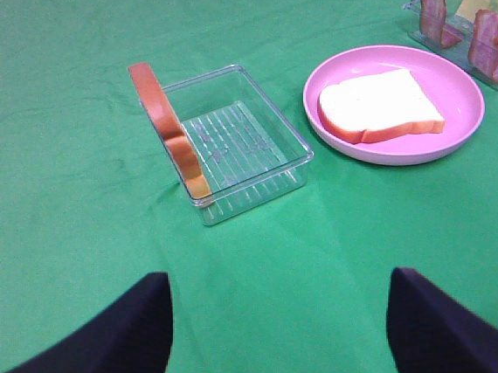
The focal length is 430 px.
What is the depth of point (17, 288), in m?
0.406
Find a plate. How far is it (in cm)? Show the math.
Pixel: (449, 87)
Endpoints: (304, 105), (484, 105)
Size in the image = 484 - 304 = 180 px
Real size ≈ 20.7 cm
Depth = focal length * real size / size in the image = 430 * 20.7 / 180 = 49.5 cm
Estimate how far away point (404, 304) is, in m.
0.107
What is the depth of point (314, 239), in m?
0.425
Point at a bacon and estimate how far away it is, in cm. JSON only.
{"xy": [486, 57], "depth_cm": 55.7}
